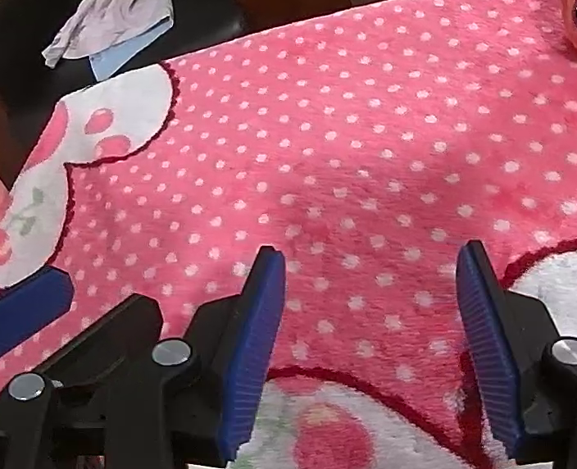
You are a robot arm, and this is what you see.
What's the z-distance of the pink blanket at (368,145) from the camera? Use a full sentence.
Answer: Relative to the camera, the pink blanket at (368,145) sits at a depth of 25.9cm.
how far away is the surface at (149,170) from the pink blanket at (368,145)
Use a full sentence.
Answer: The 3D distance between the pink blanket at (368,145) and the surface at (149,170) comes to 14.7cm.
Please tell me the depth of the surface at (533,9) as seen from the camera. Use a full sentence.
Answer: By my estimate, the surface at (533,9) is 26.1cm from the camera.
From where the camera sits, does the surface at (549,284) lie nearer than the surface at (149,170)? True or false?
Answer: true
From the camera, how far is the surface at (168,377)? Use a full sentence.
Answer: Seen from the camera, the surface at (168,377) lies at a depth of 8.2cm.
